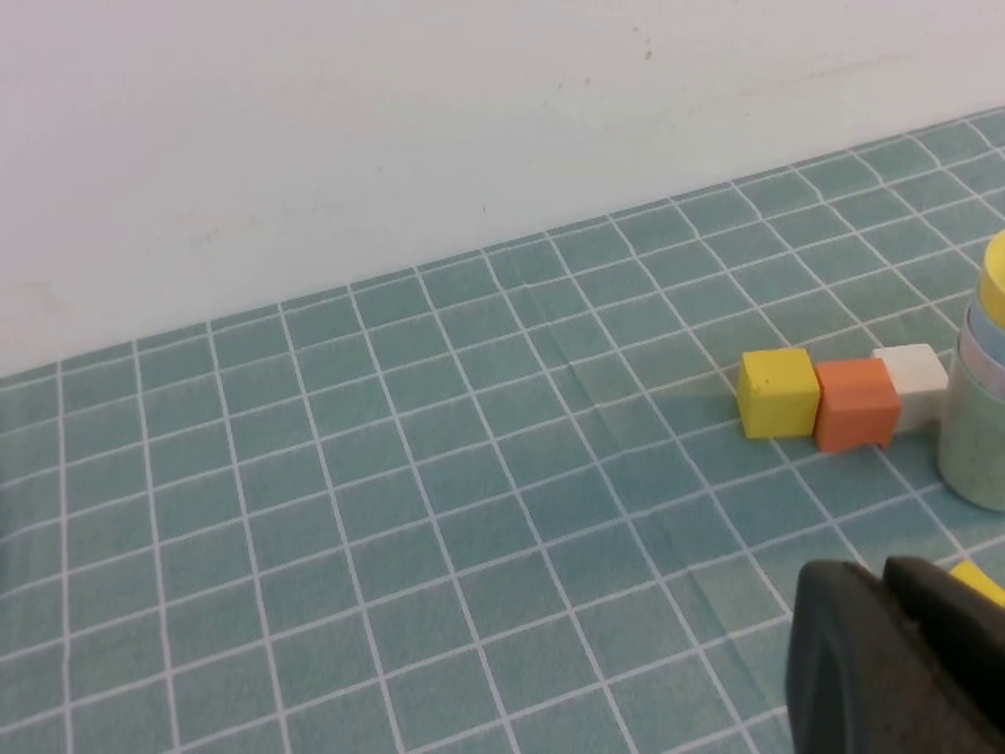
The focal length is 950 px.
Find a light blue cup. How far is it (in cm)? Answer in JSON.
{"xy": [982, 329], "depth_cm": 43.3}
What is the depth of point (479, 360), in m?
0.599
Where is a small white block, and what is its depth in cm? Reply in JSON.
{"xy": [916, 369], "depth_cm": 52.6}
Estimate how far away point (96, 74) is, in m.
0.522
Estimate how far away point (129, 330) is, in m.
0.633
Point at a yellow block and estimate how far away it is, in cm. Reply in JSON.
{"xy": [779, 388], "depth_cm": 51.3}
